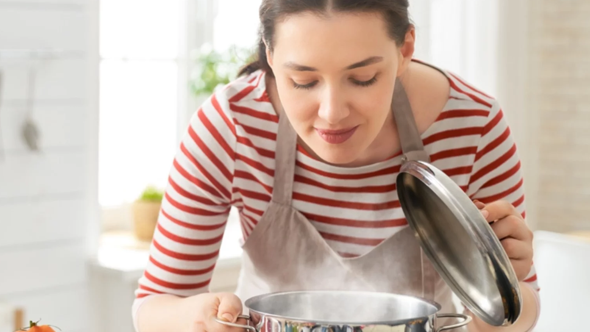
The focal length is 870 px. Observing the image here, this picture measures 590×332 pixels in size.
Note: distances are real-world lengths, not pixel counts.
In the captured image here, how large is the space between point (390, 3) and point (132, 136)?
6.97 feet

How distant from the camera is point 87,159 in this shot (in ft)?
8.98

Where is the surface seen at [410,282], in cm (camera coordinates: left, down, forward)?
(-18, 18, 137)

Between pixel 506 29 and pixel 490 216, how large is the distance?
2.93 meters

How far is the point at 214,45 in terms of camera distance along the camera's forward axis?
325 centimetres

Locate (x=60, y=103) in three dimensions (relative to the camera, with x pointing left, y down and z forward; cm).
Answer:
(72, -19, 264)

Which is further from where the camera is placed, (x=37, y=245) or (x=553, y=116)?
(x=553, y=116)

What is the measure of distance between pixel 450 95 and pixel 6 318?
146cm

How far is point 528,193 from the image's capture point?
407 centimetres

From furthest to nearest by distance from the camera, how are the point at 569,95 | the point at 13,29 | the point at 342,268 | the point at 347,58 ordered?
the point at 569,95
the point at 13,29
the point at 342,268
the point at 347,58

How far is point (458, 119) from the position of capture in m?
1.37

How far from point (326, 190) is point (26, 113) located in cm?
147

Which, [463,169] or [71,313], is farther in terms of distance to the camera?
[71,313]

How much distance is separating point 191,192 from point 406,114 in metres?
0.35

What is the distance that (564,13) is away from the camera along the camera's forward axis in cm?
399

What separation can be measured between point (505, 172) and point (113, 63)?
1.98 meters

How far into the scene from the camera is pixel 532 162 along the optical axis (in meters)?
4.09

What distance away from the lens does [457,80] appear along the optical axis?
4.66ft

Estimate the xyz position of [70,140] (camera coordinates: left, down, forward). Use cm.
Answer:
(70, -8, 267)

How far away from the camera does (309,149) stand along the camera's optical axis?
137 centimetres

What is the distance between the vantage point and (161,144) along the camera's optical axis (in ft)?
10.5

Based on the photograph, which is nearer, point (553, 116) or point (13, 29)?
point (13, 29)

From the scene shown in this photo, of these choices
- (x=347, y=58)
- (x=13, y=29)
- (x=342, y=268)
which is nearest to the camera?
(x=347, y=58)
